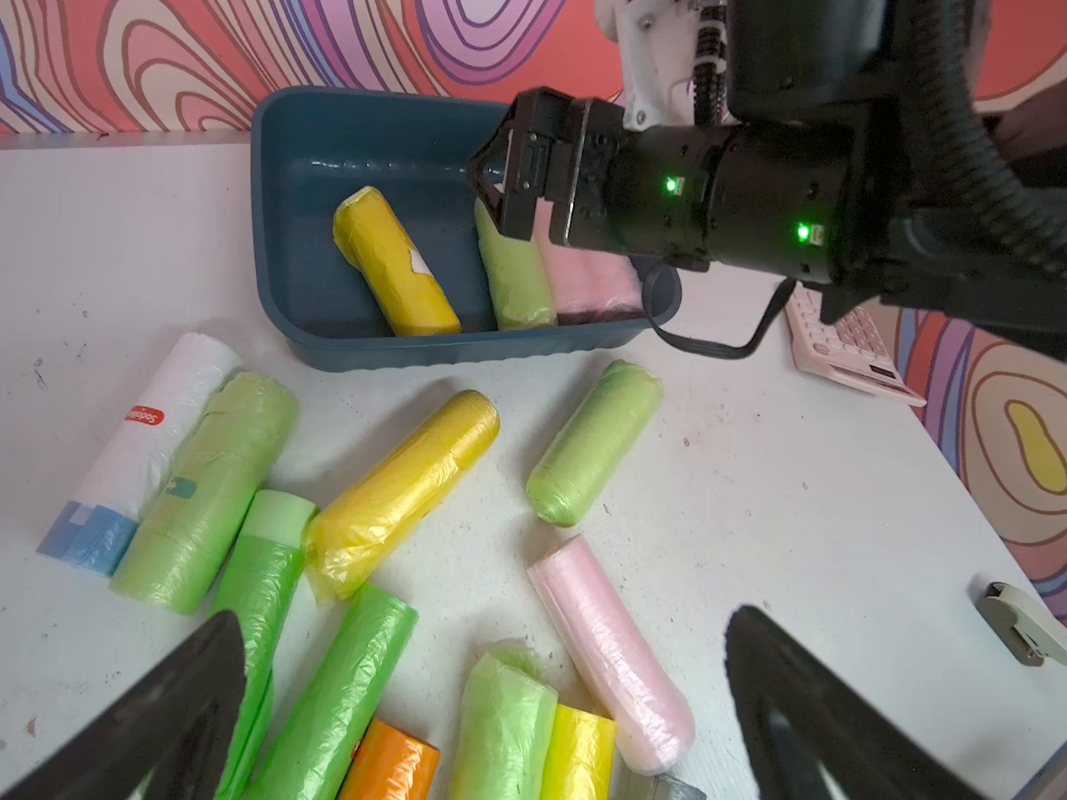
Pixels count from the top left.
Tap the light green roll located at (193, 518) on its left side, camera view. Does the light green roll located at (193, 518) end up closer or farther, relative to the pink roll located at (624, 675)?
Closer
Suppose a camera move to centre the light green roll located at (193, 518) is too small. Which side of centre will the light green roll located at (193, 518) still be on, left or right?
Left
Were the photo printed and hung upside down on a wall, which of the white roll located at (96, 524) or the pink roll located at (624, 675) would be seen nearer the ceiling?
The pink roll
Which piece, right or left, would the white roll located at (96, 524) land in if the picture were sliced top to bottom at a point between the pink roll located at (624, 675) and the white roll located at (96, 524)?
Left
